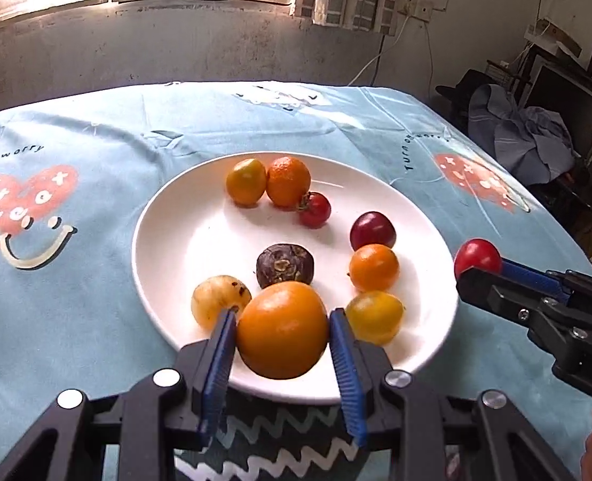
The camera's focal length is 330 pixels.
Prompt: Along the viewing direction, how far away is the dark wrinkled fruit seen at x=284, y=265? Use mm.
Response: 232 mm.

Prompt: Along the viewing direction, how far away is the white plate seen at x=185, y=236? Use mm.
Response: 258 mm.

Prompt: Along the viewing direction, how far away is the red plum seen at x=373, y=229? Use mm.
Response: 263 mm.

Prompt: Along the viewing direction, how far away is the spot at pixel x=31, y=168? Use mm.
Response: 268 mm.

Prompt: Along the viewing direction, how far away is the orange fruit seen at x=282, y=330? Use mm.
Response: 109 mm.

